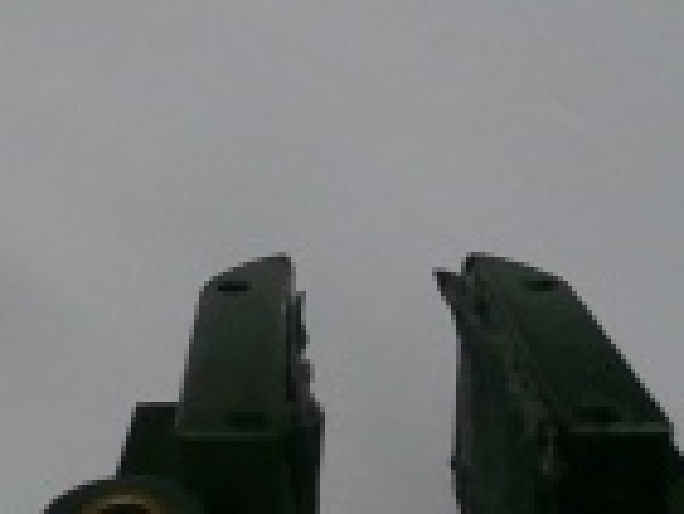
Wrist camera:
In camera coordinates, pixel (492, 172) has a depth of 24 centimeters.
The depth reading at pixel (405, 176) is 24 centimeters.
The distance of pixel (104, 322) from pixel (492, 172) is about 9 centimeters.
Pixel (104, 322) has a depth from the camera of 21 centimeters.
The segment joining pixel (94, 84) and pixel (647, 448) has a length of 20 centimeters.
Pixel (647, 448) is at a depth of 7 centimeters.
